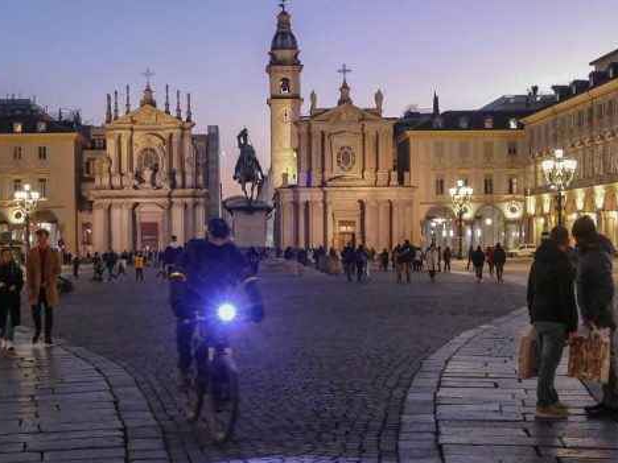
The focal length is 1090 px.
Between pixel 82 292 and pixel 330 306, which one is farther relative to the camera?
pixel 82 292

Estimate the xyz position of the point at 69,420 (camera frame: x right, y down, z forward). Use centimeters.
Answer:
(-217, 171, 977)

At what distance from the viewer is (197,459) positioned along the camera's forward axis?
8151 mm

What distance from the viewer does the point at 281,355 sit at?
1547cm

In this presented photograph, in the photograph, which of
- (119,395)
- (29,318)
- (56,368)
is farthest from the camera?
(29,318)

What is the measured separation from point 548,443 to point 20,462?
13.5 feet

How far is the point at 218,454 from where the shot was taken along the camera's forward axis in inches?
329

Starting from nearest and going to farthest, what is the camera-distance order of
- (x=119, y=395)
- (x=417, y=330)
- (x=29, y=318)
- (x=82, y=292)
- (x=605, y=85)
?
1. (x=119, y=395)
2. (x=417, y=330)
3. (x=29, y=318)
4. (x=82, y=292)
5. (x=605, y=85)

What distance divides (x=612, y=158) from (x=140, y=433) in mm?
74891

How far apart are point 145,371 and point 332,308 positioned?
554 inches

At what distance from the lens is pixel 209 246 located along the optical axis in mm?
9439

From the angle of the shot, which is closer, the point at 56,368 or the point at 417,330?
the point at 56,368

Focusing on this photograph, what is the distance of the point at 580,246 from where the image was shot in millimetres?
10283

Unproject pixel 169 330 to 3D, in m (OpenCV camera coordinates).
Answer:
(-2.61, 1.85, 20.34)

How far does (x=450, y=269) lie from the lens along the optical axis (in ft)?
209

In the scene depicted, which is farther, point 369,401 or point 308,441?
point 369,401

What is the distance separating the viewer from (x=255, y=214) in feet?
252

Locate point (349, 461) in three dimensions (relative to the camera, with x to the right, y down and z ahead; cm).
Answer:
(30, 170, 808)

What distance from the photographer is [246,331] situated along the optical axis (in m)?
19.6

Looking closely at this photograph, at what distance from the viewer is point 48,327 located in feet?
54.7

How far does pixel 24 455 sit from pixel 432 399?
4415 mm

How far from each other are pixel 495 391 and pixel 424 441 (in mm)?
3032

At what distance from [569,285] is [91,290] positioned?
32164mm
